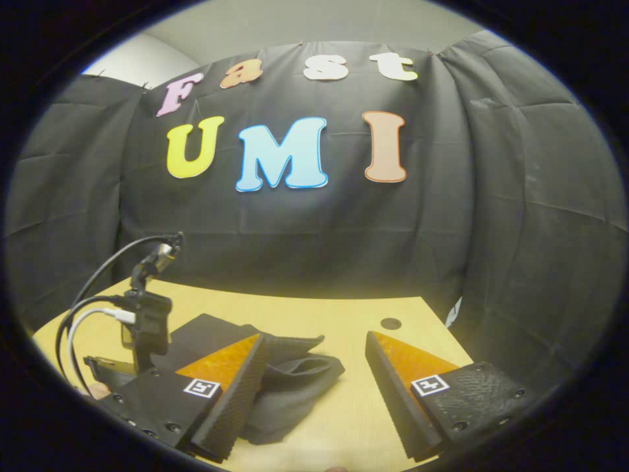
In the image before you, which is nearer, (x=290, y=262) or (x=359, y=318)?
(x=359, y=318)

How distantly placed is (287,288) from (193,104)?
110.9cm

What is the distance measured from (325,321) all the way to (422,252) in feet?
1.513

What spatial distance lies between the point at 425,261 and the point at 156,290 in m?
1.061

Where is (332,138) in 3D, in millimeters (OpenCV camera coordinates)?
(63, -396, 675)

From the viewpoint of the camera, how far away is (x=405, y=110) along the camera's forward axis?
0.614m

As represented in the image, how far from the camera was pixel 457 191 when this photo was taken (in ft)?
2.082

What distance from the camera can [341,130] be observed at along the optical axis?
26.25 inches

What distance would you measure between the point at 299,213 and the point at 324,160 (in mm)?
233

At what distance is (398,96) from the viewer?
60.3 cm

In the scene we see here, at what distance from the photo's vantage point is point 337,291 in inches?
30.81

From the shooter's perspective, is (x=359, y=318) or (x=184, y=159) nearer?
(x=359, y=318)

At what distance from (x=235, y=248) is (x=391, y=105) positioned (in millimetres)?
887

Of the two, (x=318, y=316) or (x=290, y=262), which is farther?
(x=290, y=262)

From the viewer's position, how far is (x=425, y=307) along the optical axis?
54.6 cm

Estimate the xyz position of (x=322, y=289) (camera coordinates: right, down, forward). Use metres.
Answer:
(0.029, 0.235, 0.788)

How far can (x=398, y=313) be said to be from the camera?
1.754ft

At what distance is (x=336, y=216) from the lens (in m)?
0.732

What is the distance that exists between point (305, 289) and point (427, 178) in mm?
664

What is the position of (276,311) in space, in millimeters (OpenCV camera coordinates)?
(-114, 250, 575)

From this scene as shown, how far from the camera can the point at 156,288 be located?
650 mm
